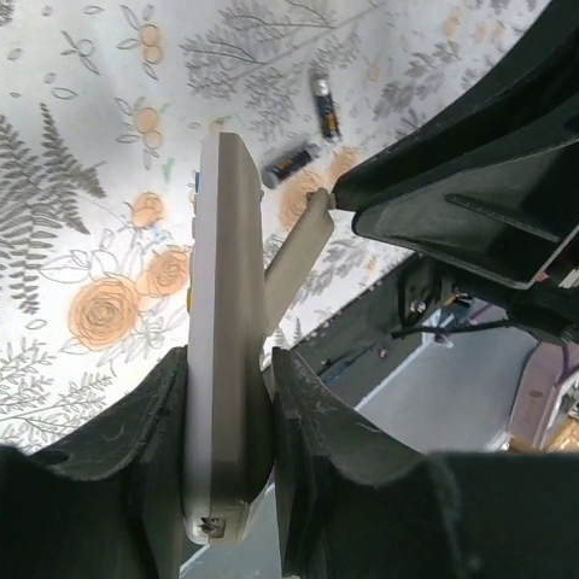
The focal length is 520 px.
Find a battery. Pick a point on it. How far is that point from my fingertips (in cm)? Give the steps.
Where the fingertips would meet: at (238, 360), depth ≈ 14.9 cm
Battery: at (320, 79), depth ≈ 30.6 cm
Forward = object depth - fingertip depth = 30.6 - 14.9 = 15.7 cm
Right of the fingertips ≈ 4.6 cm
Down from the fingertips ≈ -14.7 cm
Straight-line distance = √(forward² + right² + down²) = √(15.7² + 4.6² + (-14.7)²) = 22.0 cm
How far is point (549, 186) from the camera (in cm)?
18.9
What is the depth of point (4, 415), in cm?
25.3
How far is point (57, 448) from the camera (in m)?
0.079
